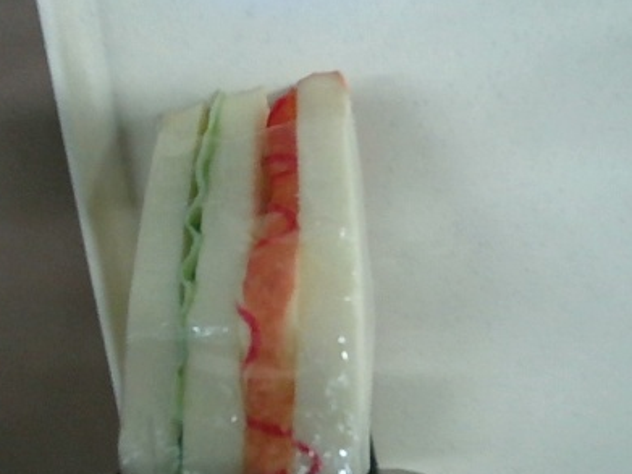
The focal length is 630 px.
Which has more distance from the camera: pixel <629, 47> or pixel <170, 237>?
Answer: pixel <629, 47>
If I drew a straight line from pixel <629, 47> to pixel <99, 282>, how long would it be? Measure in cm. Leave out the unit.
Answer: 16.2
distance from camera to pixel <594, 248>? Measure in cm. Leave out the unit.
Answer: 18.1
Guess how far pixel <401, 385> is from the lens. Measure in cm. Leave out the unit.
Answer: 19.2
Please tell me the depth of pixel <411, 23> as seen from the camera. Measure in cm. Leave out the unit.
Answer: 16.5
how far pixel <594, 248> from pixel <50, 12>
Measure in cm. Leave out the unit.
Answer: 16.3
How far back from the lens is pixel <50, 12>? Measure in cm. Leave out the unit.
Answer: 16.4
